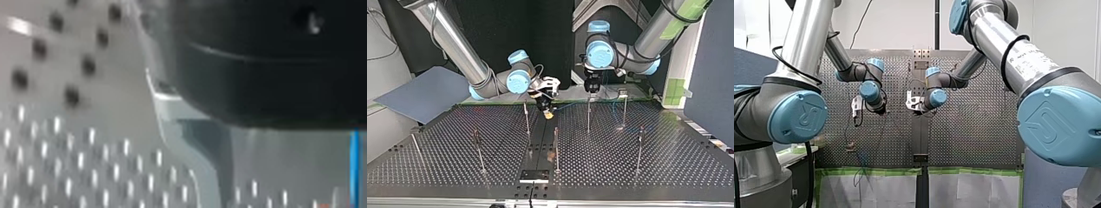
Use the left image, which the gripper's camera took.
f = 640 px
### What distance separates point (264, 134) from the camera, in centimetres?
42.3 cm, roughly.

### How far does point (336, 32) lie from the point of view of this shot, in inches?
Roughly 3.1 in.

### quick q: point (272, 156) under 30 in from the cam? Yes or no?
Yes.

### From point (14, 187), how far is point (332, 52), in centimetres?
Roughly 29.4 cm in a straight line.

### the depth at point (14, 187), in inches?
That's 13.8 in.

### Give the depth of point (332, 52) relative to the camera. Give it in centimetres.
About 8.1 cm from the camera.

